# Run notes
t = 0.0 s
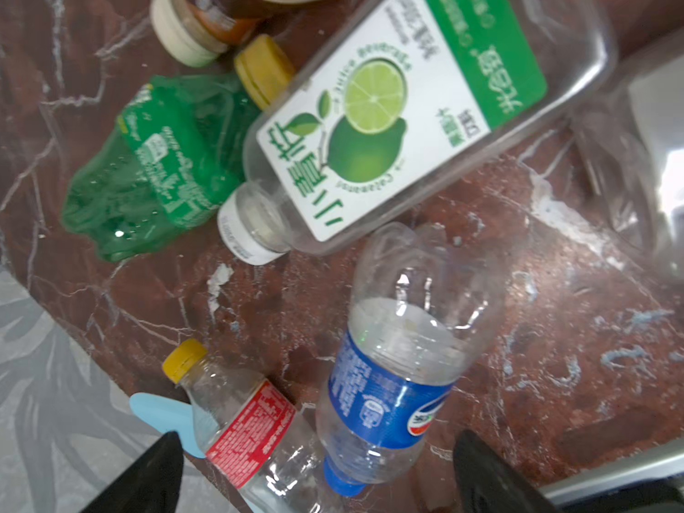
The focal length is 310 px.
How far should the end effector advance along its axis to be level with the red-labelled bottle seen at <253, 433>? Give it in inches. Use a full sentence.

Along the gripper's pointing direction, the red-labelled bottle seen at <253, 433> lies ahead of the fingertips by 2.9 inches.

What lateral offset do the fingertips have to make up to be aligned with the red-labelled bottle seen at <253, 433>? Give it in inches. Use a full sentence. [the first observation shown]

To be in line with the red-labelled bottle seen at <253, 433>, the fingertips should slide 1.6 inches left.

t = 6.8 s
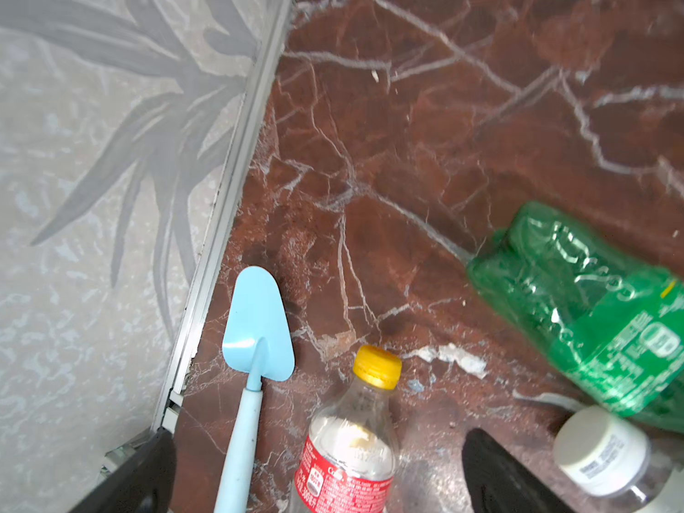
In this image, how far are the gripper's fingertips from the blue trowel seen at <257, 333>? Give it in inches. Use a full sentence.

Right now, the blue trowel seen at <257, 333> is 7.3 inches from the gripper tips.

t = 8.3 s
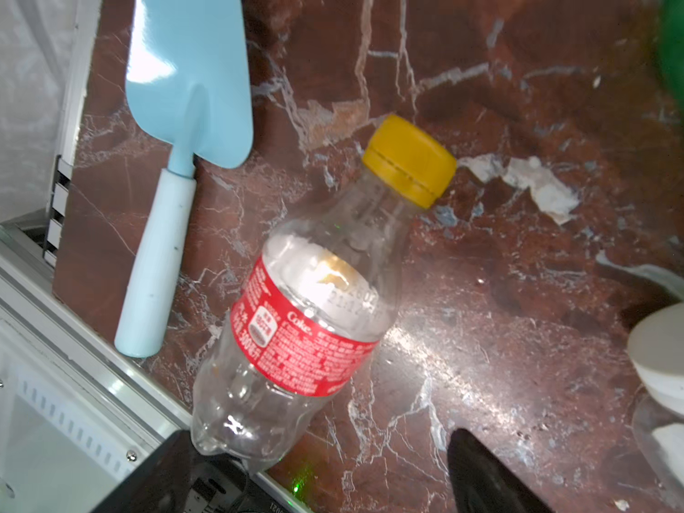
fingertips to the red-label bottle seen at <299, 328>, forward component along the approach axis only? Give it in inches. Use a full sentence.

The axial distance from the jaws to the red-label bottle seen at <299, 328> is 1.0 inches.

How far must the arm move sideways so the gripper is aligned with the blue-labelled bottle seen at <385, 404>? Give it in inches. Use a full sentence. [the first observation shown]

Measured sideways from the fingers, the position of the blue-labelled bottle seen at <385, 404> is 1.2 inches right.

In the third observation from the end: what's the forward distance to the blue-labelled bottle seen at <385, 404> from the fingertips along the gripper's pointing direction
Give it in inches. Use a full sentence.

The remaining forward travel before the fingers are even with the blue-labelled bottle seen at <385, 404> is 1.4 inches.

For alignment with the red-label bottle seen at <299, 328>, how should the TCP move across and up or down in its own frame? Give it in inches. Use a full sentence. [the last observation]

To point right at the red-label bottle seen at <299, 328>, I need to shift 0.2 inches left and 1.0 inches up.

